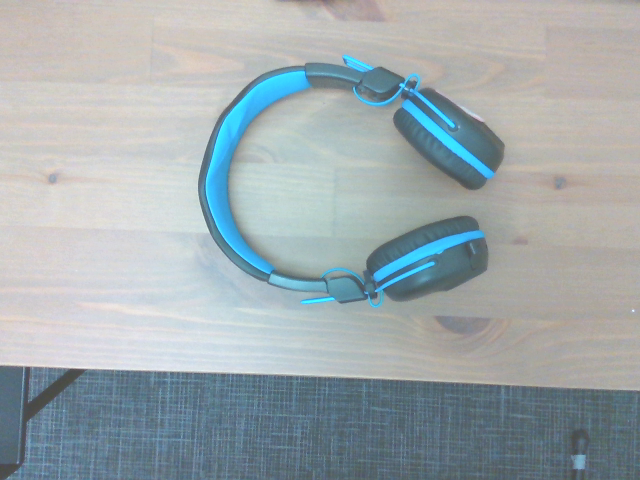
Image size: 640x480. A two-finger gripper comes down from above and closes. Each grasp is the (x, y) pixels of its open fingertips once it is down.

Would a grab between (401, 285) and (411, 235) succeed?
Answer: No

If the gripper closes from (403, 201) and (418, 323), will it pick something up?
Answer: Yes

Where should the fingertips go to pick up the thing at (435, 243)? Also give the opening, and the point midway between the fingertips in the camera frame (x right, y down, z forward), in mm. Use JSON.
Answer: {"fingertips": [[388, 216], [418, 316]], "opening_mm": 59, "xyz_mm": [47, 18, 343]}

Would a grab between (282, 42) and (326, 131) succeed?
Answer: Yes

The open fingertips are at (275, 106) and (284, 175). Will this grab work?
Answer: No

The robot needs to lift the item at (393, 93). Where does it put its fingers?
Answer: [[263, 66], [295, 113]]

